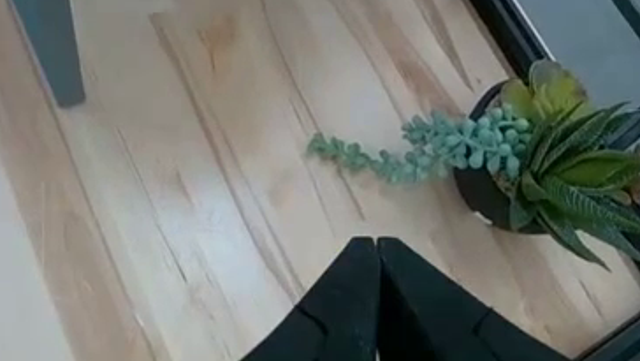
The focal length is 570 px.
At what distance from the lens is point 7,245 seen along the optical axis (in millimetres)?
306

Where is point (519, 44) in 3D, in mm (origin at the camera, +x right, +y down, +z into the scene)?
(155, -106, 440)

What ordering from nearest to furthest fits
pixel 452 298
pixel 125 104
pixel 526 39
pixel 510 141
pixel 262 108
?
pixel 452 298 < pixel 510 141 < pixel 125 104 < pixel 262 108 < pixel 526 39

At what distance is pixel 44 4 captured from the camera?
247 mm

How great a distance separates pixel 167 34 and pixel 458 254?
241 mm

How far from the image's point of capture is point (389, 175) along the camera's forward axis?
37.6 centimetres

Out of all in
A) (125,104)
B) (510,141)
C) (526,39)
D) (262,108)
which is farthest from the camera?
(526,39)

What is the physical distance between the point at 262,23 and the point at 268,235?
0.153 meters

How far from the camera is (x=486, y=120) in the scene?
0.326 meters

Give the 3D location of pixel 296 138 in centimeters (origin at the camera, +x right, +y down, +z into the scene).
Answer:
(-1.5, -2.8, 37.6)

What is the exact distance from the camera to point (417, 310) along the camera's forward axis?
75 millimetres

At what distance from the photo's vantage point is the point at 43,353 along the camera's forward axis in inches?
11.55

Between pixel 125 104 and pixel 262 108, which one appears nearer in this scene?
pixel 125 104

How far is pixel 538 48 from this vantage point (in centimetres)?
44.4

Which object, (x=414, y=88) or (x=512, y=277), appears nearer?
(x=512, y=277)

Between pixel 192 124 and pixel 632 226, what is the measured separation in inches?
9.94

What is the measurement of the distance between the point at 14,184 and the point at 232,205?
12.2cm

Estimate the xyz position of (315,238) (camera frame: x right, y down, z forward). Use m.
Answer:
(-0.003, 0.036, 0.356)

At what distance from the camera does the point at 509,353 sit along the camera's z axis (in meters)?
0.064

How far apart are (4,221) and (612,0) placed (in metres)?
2.026

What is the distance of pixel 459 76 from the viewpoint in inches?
17.01

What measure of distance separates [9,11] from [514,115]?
1.048 feet

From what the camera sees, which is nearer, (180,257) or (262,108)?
(180,257)
